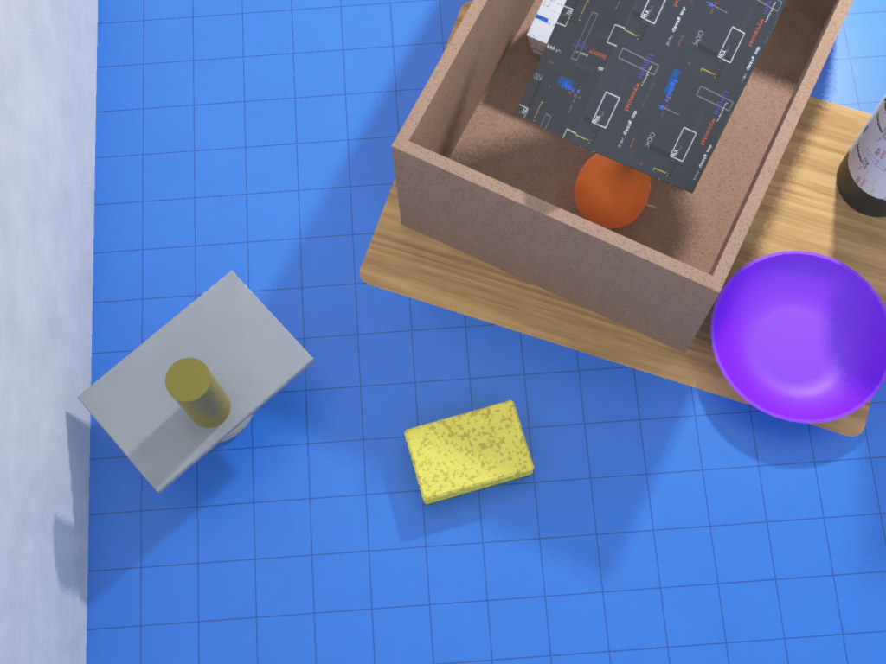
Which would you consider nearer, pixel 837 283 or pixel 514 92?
pixel 837 283

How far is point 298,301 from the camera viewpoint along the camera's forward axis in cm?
120.0

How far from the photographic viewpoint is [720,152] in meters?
1.236

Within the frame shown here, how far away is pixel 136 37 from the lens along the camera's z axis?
1.292 metres

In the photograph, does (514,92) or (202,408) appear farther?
(514,92)

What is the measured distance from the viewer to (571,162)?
48.67 inches

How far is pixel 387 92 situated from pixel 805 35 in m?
0.431

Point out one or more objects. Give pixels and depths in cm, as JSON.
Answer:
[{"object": "cylinder", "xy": [197, 392], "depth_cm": 99.3}, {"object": "bowl", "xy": [800, 336], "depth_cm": 117.5}]

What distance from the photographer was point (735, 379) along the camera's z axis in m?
1.144

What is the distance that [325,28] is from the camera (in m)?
1.291

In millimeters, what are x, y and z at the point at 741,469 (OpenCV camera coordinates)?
(273, 126, 1141)

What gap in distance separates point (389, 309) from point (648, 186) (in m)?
0.270

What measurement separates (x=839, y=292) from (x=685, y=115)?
0.258m

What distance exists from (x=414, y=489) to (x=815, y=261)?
432 millimetres

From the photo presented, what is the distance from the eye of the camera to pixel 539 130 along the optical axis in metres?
1.247

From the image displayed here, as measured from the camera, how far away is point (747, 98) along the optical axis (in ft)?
4.115

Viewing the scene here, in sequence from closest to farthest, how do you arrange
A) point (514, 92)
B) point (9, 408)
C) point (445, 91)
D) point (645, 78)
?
point (9, 408) < point (645, 78) < point (445, 91) < point (514, 92)

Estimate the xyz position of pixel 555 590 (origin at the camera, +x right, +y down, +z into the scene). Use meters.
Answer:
(0.100, 0.230, 1.111)
